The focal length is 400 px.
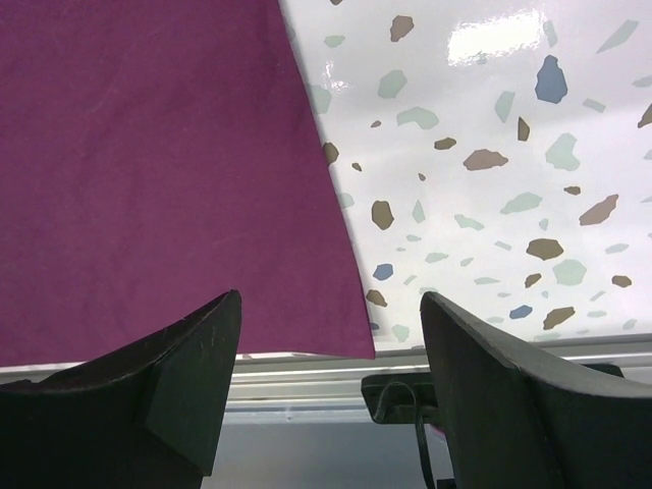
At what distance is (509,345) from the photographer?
0.298 feet

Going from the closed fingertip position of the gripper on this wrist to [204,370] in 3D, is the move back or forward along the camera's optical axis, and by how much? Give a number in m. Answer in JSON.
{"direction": "back", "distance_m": 0.044}

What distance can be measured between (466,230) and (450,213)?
16 mm

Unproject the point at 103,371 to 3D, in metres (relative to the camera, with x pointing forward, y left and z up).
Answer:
(0.075, 0.044, -0.023)

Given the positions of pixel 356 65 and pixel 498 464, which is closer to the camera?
pixel 498 464

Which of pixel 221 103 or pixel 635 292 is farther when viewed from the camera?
pixel 635 292

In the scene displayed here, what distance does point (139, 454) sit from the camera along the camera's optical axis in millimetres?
71

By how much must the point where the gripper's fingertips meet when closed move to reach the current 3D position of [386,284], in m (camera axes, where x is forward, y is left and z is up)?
(0.118, -0.036, -0.005)

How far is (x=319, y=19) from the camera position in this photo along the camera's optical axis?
0.545ft

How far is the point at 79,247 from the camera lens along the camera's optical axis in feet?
0.881

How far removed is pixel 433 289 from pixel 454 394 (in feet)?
0.530

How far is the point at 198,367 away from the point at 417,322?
21.2 cm

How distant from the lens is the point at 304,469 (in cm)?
49.2

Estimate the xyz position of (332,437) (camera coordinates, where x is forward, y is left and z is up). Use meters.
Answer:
(0.425, 0.002, -0.199)

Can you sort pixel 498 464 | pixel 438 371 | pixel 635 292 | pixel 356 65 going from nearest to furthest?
pixel 498 464 → pixel 438 371 → pixel 356 65 → pixel 635 292

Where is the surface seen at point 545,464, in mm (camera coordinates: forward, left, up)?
(65, -35, -35)

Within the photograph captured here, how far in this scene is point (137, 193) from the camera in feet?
0.767

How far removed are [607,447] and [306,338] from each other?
26.3 cm

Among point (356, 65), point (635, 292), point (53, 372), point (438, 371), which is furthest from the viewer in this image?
point (53, 372)

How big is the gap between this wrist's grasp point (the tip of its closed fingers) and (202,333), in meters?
0.056

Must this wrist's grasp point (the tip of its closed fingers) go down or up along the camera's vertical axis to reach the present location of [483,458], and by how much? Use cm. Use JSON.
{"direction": "down", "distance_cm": 2.9}

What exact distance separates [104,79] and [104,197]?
0.245 feet

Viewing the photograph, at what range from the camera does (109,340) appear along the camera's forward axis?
34.3 cm

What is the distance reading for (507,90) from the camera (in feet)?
0.581

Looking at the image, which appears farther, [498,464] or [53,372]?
[53,372]

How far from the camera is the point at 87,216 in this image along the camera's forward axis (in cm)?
25.0

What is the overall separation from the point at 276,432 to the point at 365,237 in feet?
0.949
